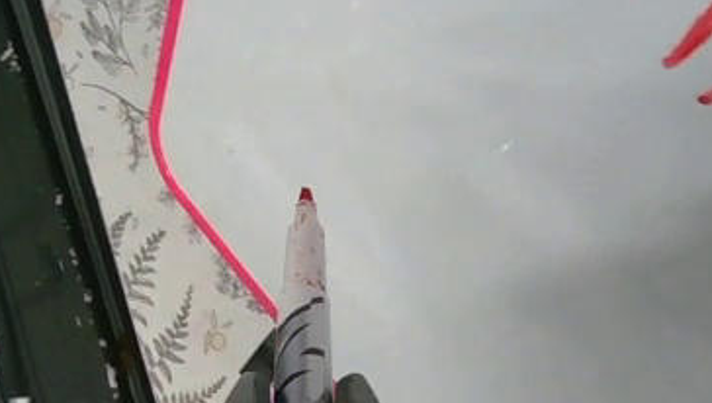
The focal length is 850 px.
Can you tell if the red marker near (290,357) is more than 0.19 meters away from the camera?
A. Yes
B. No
B. No
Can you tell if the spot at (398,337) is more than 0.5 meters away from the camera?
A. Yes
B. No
B. No
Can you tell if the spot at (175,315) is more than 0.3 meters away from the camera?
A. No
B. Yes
B. Yes
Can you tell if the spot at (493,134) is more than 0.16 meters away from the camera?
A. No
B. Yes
B. Yes
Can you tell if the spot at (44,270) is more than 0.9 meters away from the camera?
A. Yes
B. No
B. No
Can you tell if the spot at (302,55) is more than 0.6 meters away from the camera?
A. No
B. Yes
A. No
